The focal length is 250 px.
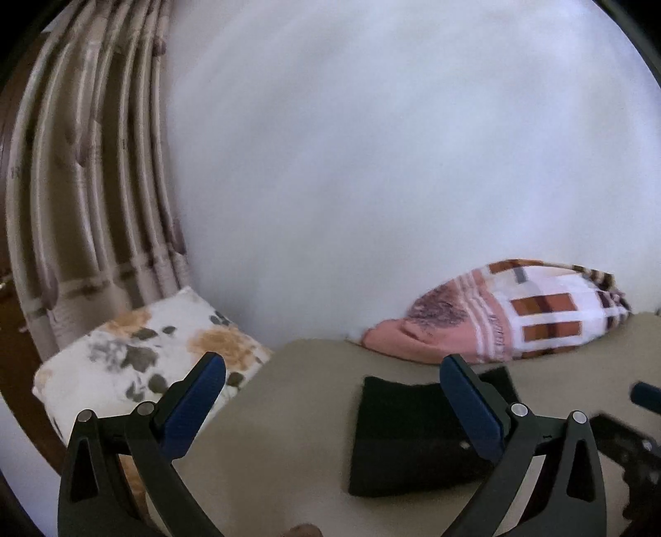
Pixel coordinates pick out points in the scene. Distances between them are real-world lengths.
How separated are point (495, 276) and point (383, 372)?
35.6cm

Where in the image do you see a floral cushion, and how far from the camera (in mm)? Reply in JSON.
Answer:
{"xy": [140, 363], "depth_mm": 415}

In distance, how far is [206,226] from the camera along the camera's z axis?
823 mm

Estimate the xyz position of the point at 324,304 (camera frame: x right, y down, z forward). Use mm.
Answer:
(-19, 78, 756)

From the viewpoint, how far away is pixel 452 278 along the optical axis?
0.602 metres

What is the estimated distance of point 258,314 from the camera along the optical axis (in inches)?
33.98

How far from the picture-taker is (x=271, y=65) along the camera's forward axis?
1.810 ft

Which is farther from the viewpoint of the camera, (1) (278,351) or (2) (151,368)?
(1) (278,351)

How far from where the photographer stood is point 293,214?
0.695 metres

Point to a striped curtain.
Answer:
[91,186]

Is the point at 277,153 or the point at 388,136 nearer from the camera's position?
the point at 388,136

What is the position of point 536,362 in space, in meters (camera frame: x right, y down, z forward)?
(0.410, 0.169, 0.361)

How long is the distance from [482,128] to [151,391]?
37.07 inches

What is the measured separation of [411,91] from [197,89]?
0.759m

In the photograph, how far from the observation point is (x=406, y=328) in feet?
1.770

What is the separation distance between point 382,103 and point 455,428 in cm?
68.7

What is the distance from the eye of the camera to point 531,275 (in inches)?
18.42

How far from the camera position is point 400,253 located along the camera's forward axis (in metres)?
0.630

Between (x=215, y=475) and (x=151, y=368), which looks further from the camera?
(x=151, y=368)
